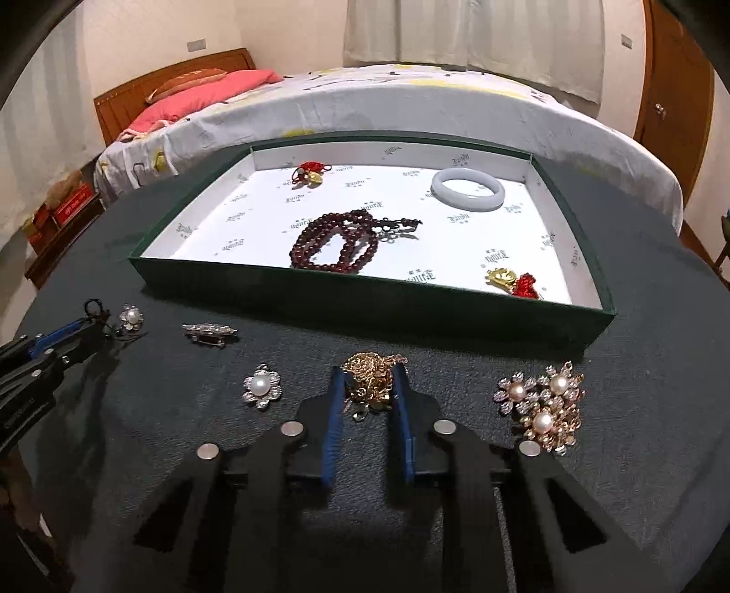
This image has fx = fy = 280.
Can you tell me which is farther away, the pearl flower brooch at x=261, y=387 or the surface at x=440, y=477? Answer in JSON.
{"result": "pearl flower brooch at x=261, y=387"}

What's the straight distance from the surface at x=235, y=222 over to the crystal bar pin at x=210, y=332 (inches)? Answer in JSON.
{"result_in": 5.0}

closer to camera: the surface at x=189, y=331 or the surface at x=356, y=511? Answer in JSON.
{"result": "surface at x=356, y=511"}

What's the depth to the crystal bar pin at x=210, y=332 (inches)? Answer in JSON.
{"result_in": 5.6}

